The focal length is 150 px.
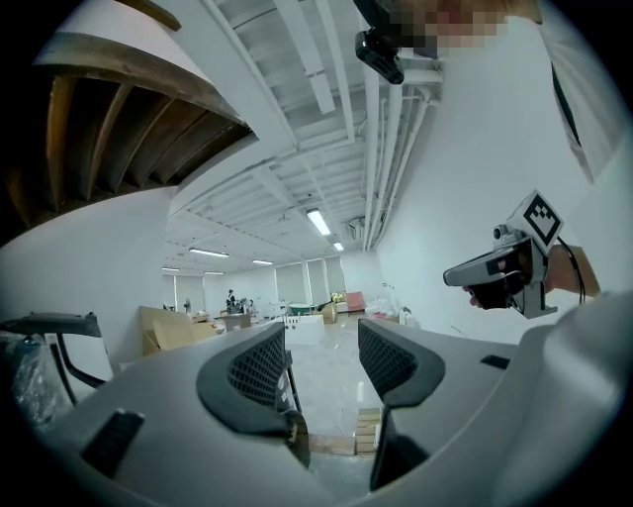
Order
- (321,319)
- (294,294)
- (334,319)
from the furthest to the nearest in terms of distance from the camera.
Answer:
1. (294,294)
2. (334,319)
3. (321,319)

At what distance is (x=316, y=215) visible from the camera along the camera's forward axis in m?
2.256

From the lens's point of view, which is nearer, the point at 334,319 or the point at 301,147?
the point at 301,147

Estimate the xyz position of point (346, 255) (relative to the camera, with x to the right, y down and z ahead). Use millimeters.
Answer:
(1179, 218, 5712)

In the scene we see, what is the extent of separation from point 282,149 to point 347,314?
230.44 inches

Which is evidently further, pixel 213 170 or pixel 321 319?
pixel 321 319

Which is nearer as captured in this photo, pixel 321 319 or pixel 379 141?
pixel 379 141

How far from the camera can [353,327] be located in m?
4.032

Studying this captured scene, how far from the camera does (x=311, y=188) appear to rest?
2.127 m

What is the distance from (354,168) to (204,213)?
8.205 feet

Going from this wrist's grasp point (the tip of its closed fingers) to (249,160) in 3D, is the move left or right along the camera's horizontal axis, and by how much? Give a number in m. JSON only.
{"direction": "left", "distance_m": 0.610}

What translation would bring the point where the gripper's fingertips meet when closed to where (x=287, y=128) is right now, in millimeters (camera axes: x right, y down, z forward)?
(-225, -973, 821)

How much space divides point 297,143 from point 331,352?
11.341 feet

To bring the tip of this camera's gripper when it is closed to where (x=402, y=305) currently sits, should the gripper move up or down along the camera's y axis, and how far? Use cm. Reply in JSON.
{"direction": "down", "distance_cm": 116.7}

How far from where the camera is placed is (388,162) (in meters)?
1.276

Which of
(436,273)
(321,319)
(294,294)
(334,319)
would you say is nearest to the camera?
(436,273)

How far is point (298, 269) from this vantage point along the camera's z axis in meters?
5.854

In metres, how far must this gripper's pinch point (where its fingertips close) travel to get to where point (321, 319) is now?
4.189

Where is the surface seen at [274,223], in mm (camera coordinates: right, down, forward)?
(-888, -576, 3088)

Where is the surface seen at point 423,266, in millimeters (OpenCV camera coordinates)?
(1375, 212, 1667)

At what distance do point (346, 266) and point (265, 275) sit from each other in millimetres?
3219

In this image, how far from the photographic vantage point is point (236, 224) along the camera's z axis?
2.838 metres

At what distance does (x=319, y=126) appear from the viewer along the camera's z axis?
1.006 meters

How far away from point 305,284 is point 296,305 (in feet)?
2.939

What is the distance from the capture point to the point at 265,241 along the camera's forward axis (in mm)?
4034

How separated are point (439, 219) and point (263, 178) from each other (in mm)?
1816

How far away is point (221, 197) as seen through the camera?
1915 mm
